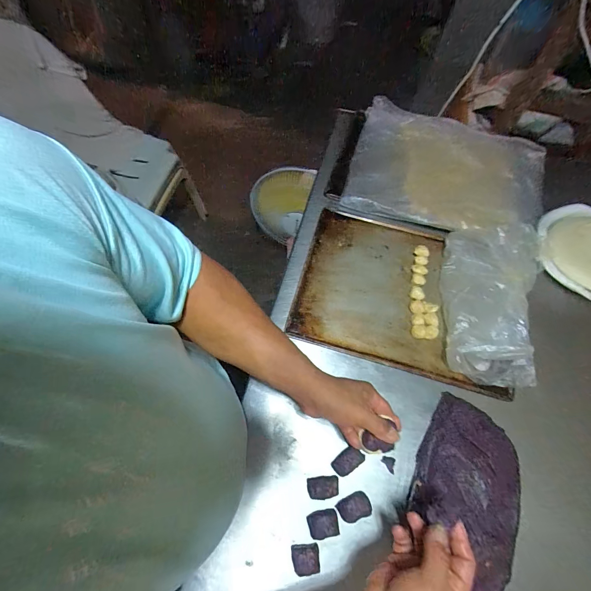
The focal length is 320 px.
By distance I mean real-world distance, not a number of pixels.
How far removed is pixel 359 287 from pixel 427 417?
28.0 centimetres

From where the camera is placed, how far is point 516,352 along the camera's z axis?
20.77 inches

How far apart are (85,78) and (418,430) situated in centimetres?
143.9

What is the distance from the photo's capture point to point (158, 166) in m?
1.244

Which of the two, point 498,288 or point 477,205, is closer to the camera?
point 498,288

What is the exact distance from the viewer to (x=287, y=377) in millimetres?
403

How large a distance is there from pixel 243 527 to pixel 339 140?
1.038 metres

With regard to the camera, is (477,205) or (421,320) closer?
(421,320)

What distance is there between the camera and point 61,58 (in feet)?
3.336

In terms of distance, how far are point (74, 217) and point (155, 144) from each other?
4.014 ft

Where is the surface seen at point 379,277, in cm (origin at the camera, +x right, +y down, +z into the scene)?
(18.2, -3.9, 68.9)

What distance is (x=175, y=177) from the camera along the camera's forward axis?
129.4 cm

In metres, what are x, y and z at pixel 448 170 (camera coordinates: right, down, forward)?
(0.361, -0.295, 0.748)

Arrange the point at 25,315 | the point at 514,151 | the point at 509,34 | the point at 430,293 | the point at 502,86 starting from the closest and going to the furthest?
the point at 25,315
the point at 430,293
the point at 514,151
the point at 509,34
the point at 502,86

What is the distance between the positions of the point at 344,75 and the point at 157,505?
0.990 metres

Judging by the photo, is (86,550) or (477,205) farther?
(477,205)

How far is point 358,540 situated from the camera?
50.2cm

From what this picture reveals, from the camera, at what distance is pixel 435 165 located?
2.441 feet

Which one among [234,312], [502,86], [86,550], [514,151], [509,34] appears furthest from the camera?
[502,86]

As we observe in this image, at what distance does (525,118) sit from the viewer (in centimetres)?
105.8

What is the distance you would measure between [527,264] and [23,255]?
29.31 inches

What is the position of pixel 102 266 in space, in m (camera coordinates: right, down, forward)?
(-0.128, -0.019, 0.210)

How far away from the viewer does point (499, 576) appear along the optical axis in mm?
451
